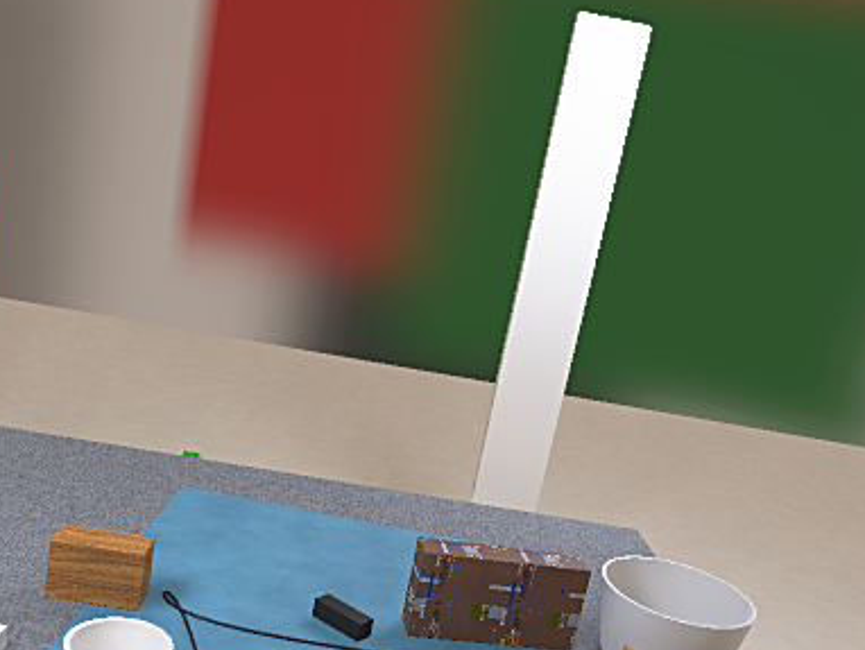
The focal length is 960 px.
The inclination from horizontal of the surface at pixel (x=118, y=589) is 90 degrees.
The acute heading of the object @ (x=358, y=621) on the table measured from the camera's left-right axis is 37 degrees.
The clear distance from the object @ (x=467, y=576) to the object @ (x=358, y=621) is 3.9 cm.
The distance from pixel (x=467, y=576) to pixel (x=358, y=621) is 11.4 cm.
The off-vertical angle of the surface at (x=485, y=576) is 0 degrees.
